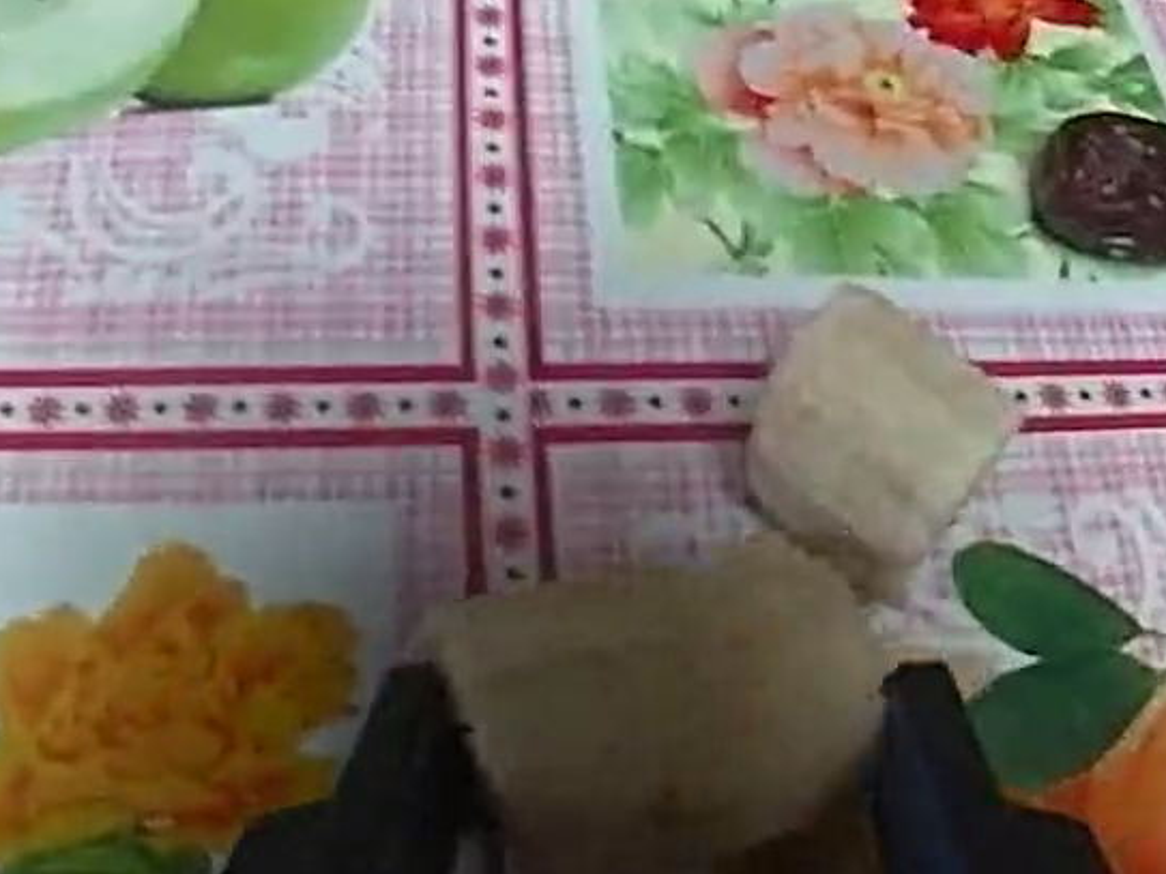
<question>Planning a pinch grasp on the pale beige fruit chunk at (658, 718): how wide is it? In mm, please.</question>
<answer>36</answer>
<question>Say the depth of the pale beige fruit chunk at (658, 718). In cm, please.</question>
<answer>11</answer>
